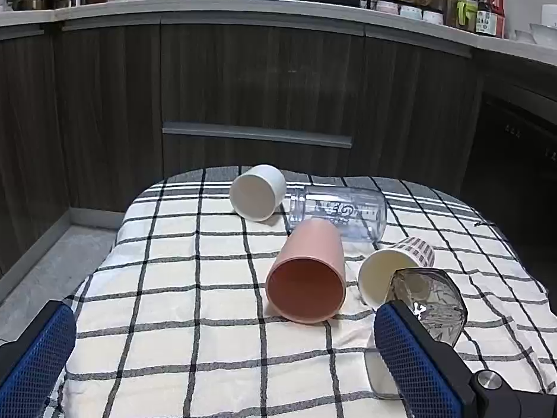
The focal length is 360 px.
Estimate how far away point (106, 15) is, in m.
0.991
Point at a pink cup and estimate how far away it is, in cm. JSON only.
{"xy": [306, 272], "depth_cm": 34.5}
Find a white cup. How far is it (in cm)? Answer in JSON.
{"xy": [257, 192], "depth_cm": 49.0}
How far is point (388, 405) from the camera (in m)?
0.238
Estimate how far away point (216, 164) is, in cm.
116.8
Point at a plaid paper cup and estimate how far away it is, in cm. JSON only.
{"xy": [375, 276], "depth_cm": 34.1}
